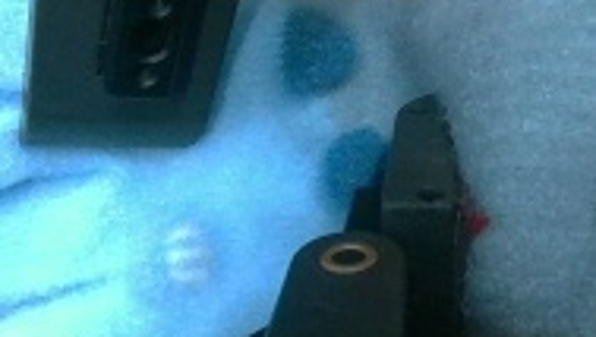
Query: Say whether the spot at pixel (x=540, y=212) sits closer to the lens than the spot at pixel (x=33, y=162) does. Return a boolean.
Result: true
Query: Say whether the spot at pixel (x=86, y=322) sits closer to the lens than the spot at pixel (x=427, y=137) does. Return a boolean.
Result: false
Query: Estimate the distance between the camera and the blue glove at (x=250, y=162). Answer in a sentence.
Result: Along the camera's viewing axis, the blue glove at (x=250, y=162) is 10.3 centimetres out.
Query: what is distance of the spot at pixel (x=14, y=114) to the camera
Answer in a sentence.
Result: In this image, the depth of the spot at pixel (x=14, y=114) is roughly 11.9 centimetres.
Query: What depth would a depth sensor at the camera report for the spot at pixel (x=351, y=155)? Answer in a sentence.
Result: The distance from the camera to the spot at pixel (x=351, y=155) is 10.0 centimetres.
Query: How far off is the spot at pixel (x=190, y=4) from whoever took this picture? Answer in a sentence.
Result: The spot at pixel (x=190, y=4) has a depth from the camera of 11.3 centimetres.
Query: Estimate how far the spot at pixel (x=351, y=155) lies from the blue glove at (x=250, y=162) in the physical scene. Answer in a sentence.
Result: The Euclidean distance from the blue glove at (x=250, y=162) to the spot at pixel (x=351, y=155) measures 1.5 centimetres.
